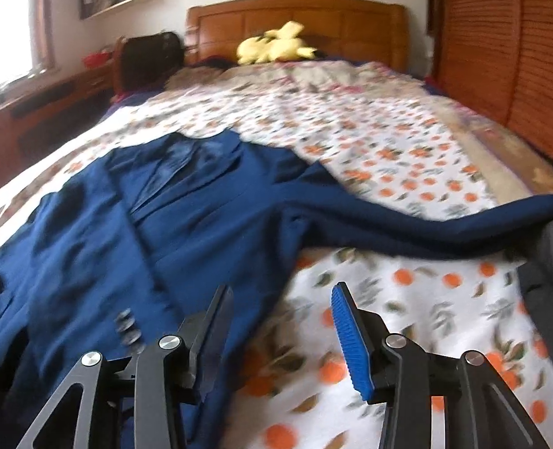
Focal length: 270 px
Quick one: depth of the spot at pixel x=78, y=57 in cm? Digits only. Answer: 140.2
Which is closer to where the photo was taken from, the spot at pixel x=217, y=197 or the spot at pixel x=348, y=386? Answer: spot at pixel x=348, y=386
the depth at the spot at pixel x=519, y=220 in cm? Digits only. Answer: 18.9
Of the spot at pixel x=386, y=209 and the spot at pixel x=207, y=211, which has the smaller depth? Answer: spot at pixel x=386, y=209
Is the spot at pixel x=315, y=291 less than 12 centimeters away from where the picture was taken? (yes/no) Answer: No
Tell me the distance between the spot at pixel x=348, y=386 and the spot at pixel x=315, y=291. (Unit: cm) Digits only. Answer: 9.5
